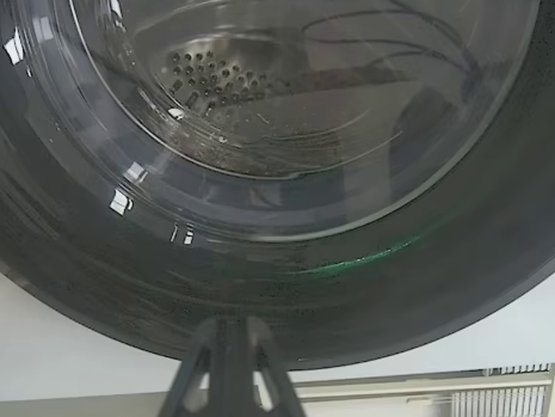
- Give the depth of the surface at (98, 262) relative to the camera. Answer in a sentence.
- The camera is 39.3 centimetres from the surface at (98, 262).
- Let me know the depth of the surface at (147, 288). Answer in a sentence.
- The camera is 40.3 centimetres from the surface at (147, 288).
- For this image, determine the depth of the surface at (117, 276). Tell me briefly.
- Estimated at 39.8 centimetres.
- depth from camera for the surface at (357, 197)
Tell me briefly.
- Estimated at 40.0 centimetres.
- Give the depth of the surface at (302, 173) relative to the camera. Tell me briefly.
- 41.4 centimetres or so.
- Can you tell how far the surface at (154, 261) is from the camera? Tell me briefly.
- Somewhere near 40.4 centimetres.
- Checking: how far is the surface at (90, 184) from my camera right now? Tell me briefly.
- Depth: 40.1 centimetres.
